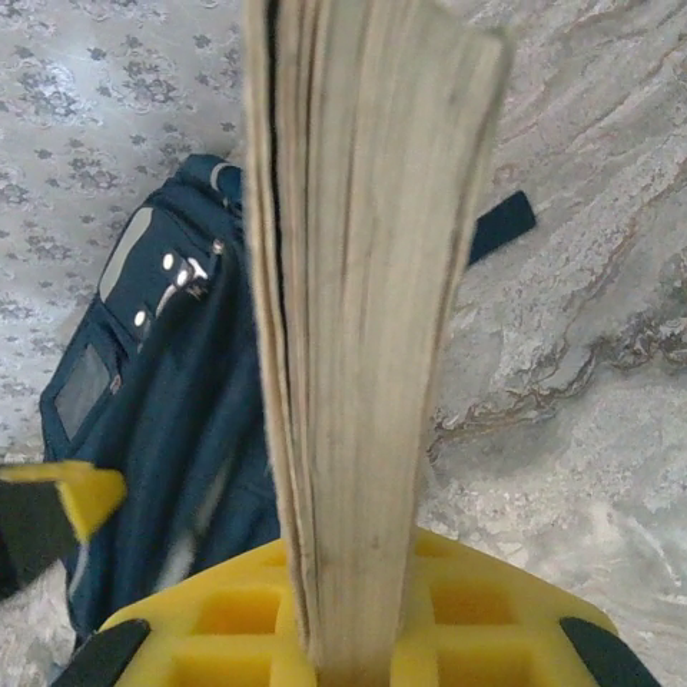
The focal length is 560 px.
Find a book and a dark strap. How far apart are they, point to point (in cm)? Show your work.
Book: at (374, 96), depth ≈ 4.7 cm
Dark strap: at (510, 218), depth ≈ 31.1 cm
Offset in the image plane ≈ 10.2 cm
Depth offset = 31.1 - 4.7 = 26.4 cm
Straight-line distance = √(offset in the image plane² + depth offset²) = √(10.2² + 26.4²) = 28.3 cm
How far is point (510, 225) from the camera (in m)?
0.310
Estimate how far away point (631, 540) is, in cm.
23.7
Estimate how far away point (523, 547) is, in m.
0.270
